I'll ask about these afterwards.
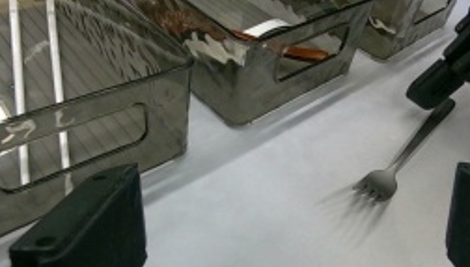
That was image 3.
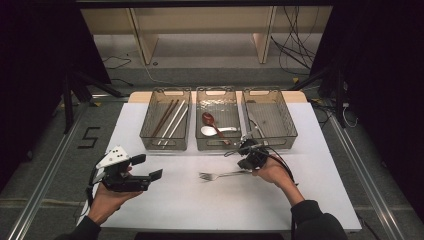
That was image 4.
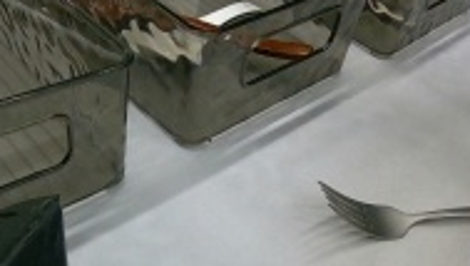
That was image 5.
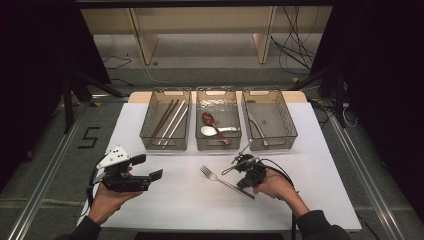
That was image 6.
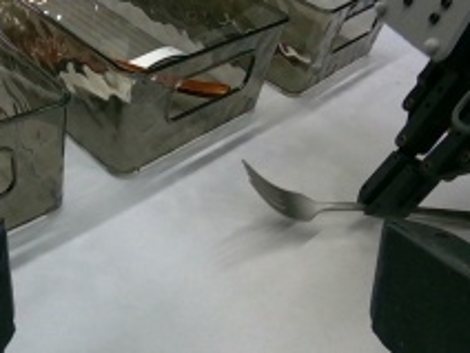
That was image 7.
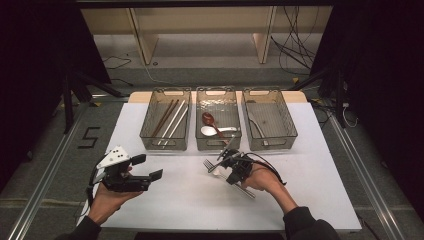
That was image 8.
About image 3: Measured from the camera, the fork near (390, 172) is 28.0 centimeters away.
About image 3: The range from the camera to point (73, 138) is 28.5 centimeters.
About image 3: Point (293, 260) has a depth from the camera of 23.7 centimeters.
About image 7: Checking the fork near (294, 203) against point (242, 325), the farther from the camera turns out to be the fork near (294, 203).
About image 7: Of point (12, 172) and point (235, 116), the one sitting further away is point (235, 116).
